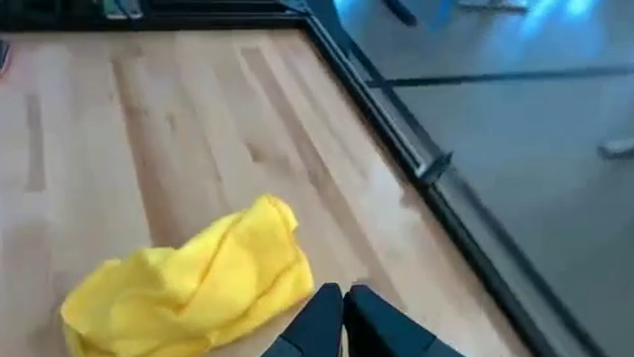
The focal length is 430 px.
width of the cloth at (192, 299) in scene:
3.9 inches
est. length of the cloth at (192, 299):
8.8 inches
